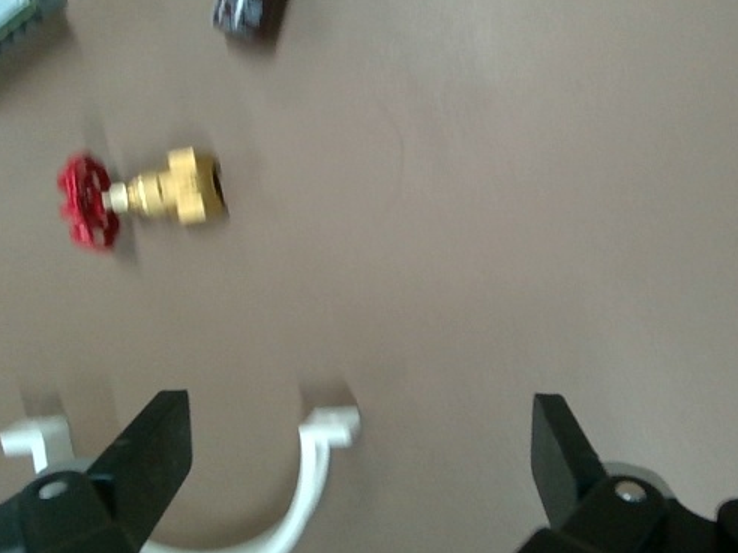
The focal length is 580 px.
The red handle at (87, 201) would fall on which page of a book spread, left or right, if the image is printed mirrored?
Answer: right
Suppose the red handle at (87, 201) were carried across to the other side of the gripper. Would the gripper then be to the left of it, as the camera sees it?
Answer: yes
